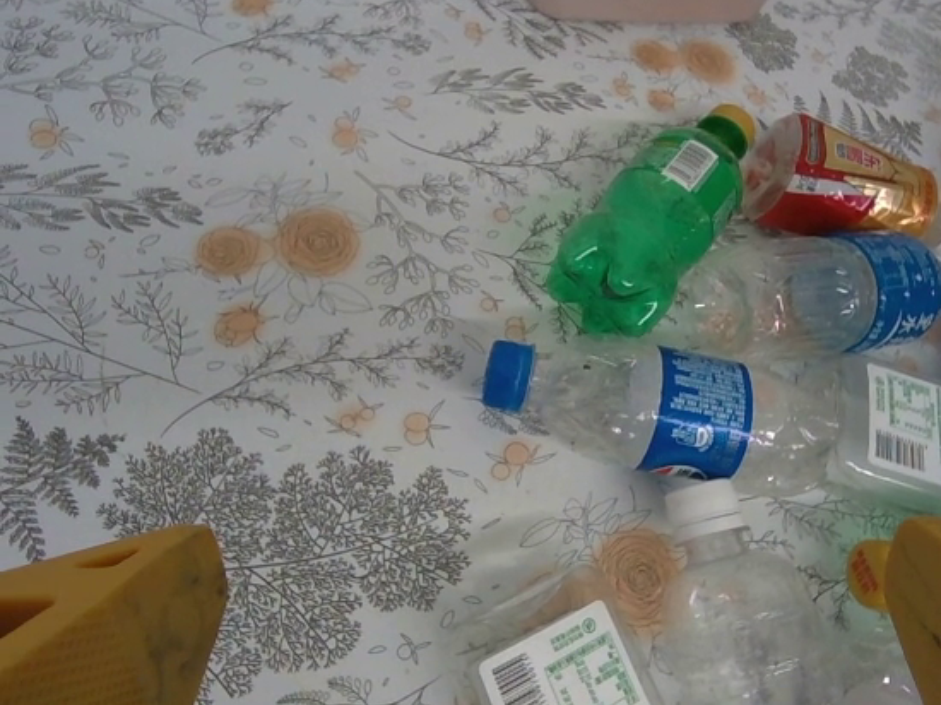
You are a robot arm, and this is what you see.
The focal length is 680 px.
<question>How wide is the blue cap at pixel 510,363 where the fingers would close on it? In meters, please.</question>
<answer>Around 0.018 m across.</answer>
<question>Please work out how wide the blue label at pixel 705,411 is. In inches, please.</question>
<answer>Best guess: 1.6 in.</answer>
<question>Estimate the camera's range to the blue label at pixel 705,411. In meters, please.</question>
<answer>0.284 m from the camera.</answer>
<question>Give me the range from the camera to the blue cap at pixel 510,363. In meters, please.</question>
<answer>0.290 m or so.</answer>
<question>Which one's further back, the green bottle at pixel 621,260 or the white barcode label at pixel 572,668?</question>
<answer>The green bottle is the more distant one.</answer>
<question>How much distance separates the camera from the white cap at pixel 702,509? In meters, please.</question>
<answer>About 0.280 m from the camera.</answer>
